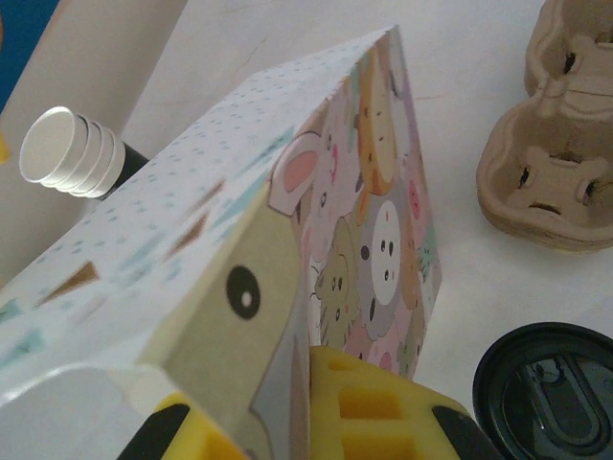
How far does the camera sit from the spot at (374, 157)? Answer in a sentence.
I'd say 166 millimeters.

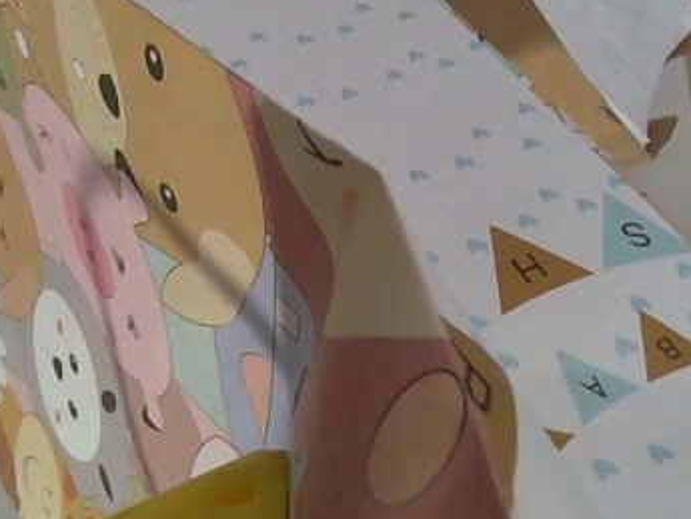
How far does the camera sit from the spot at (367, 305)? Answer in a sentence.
I'd say 73 millimeters.

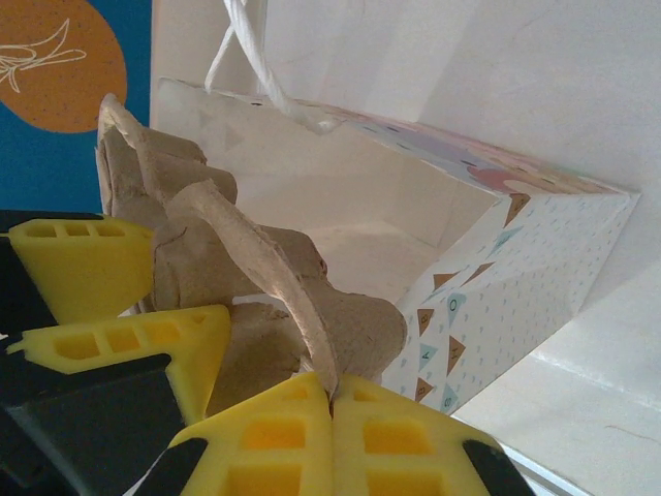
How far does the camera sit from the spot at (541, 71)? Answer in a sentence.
I'd say 335 millimeters.

